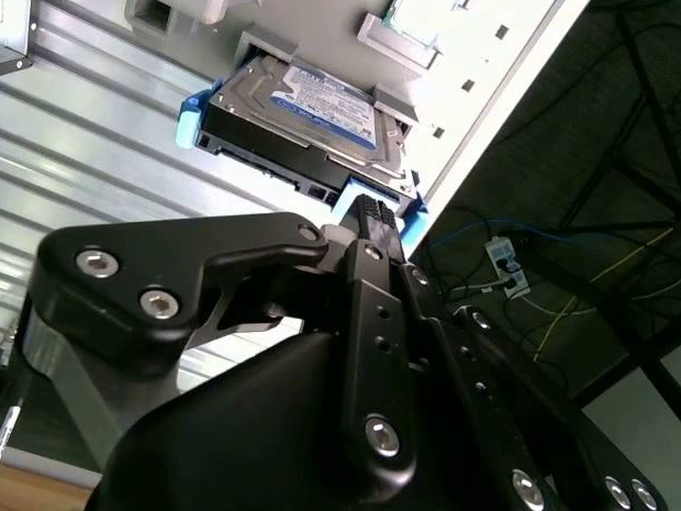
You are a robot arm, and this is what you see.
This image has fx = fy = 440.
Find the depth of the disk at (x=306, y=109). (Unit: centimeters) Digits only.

22.3

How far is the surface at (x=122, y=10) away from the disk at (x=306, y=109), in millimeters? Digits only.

183

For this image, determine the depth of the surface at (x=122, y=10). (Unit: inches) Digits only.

11.8

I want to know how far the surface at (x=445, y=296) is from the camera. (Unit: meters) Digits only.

1.468

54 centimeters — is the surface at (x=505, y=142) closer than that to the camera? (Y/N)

N

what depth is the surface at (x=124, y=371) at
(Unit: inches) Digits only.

2.7

